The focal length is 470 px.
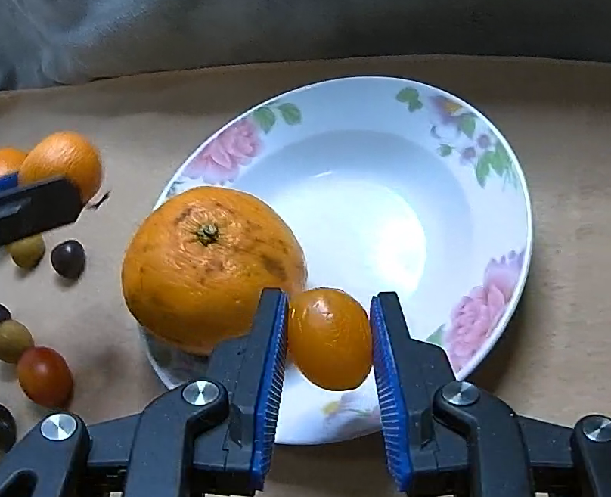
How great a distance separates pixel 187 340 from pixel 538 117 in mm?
192

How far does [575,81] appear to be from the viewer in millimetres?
205

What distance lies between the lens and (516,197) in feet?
0.54

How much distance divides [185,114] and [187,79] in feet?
0.09

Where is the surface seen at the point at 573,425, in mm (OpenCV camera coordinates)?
(96, 69, 142)

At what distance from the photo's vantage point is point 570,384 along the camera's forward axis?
150mm

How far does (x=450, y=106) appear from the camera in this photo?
7.88 inches

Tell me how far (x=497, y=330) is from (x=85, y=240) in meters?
0.25

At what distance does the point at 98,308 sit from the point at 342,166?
0.522 feet

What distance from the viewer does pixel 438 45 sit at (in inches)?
9.22

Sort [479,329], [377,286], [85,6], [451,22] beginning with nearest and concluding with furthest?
[479,329] < [377,286] < [451,22] < [85,6]

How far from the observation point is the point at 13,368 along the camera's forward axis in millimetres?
245

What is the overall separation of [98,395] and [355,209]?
162mm

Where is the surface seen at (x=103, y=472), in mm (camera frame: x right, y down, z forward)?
(-36, 41, 71)

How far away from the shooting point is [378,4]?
220 millimetres

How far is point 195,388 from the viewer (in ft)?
0.28

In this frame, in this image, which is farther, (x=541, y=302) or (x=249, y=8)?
(x=249, y=8)

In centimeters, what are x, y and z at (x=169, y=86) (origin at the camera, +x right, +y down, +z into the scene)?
(-10.4, -11.9, 32.4)

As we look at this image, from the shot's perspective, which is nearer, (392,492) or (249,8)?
(392,492)

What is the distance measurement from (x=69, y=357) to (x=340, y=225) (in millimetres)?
169

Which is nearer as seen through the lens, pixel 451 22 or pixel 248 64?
pixel 451 22

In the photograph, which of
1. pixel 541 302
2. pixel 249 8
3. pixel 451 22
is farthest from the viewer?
pixel 249 8

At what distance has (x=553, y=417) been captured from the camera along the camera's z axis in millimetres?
147
